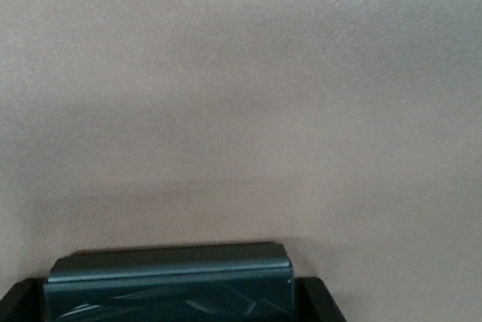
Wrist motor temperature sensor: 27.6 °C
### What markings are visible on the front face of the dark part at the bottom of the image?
Light streaks

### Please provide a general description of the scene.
The view is mostly filled by a plain, pale greyish-beige surface with soft shading. At the bottom edge there is a dark, blue-green to black part with angled sides, which is probably part of the gripper. No other distinct objects are plainly visible.

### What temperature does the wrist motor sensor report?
The wrist motor sensor reports a temperature of 27.6 °C.

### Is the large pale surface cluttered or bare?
Bare

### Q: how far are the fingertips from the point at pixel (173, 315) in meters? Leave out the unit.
0.039

